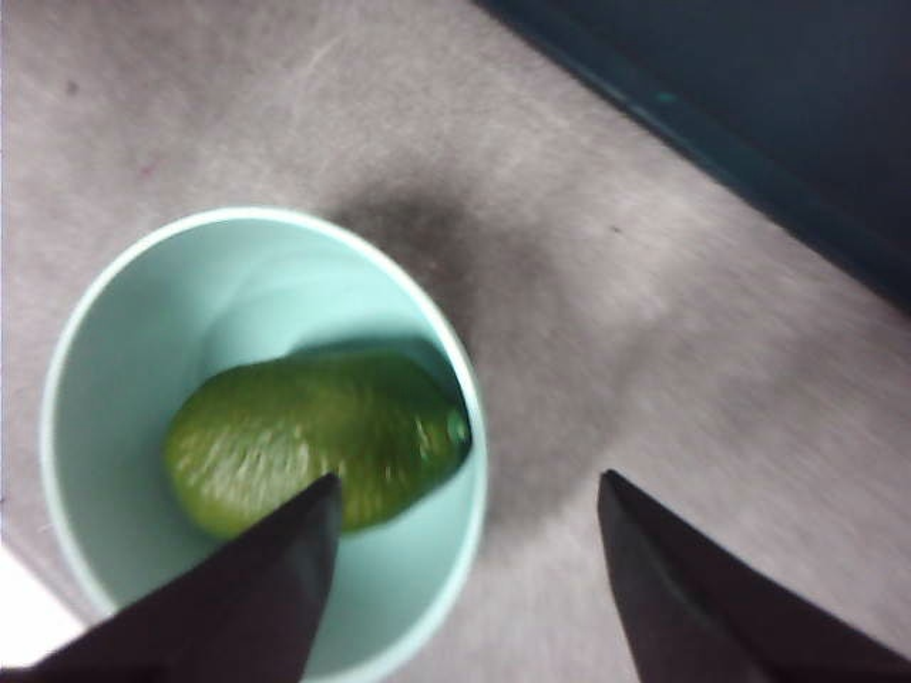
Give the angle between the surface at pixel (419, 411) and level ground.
56 deg
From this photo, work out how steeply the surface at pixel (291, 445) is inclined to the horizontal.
17 deg
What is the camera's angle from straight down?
15 deg
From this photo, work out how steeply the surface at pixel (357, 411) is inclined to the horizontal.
37 deg
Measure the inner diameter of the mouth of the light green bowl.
0.111 m
